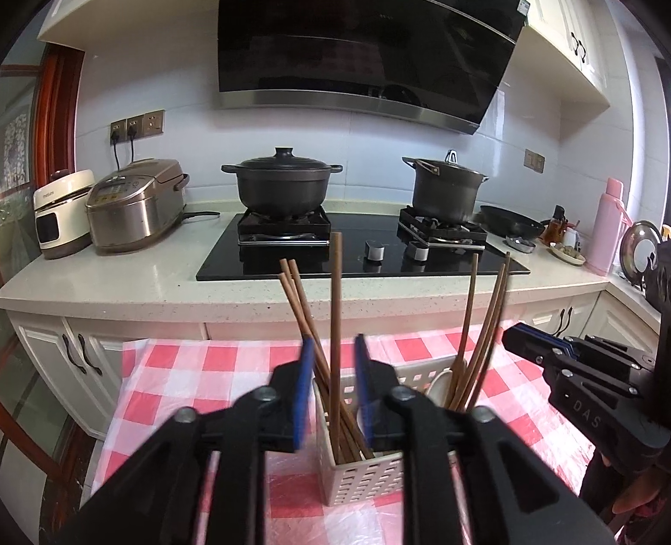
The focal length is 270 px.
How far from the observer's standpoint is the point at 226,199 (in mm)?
882

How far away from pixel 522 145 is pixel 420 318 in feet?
3.764

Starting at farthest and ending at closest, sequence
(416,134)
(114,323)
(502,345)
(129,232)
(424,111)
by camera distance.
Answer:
(416,134)
(424,111)
(129,232)
(502,345)
(114,323)

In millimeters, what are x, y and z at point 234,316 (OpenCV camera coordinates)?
(-161, 69, 399)

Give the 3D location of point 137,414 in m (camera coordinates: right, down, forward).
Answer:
(-0.289, 0.205, 0.264)

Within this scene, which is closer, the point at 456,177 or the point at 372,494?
the point at 372,494

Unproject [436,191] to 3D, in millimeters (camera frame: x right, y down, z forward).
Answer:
(270, -217, 653)

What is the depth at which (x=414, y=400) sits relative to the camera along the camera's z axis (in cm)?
7.9

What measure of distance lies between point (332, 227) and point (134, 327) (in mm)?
561

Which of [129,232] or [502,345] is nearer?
[502,345]

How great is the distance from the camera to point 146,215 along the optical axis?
1.729 feet

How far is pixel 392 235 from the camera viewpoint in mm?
729

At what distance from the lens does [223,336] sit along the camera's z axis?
1.438 ft

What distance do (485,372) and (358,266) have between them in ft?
1.163

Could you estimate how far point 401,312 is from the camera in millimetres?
452

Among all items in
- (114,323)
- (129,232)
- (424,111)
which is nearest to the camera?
(114,323)

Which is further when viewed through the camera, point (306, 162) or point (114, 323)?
point (306, 162)

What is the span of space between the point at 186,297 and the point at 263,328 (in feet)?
0.470

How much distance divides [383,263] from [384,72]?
0.596 m

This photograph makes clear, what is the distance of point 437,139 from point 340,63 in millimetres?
505

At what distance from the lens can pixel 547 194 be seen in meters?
1.094

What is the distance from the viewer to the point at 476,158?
96.3 centimetres

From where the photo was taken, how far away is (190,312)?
1.255 ft
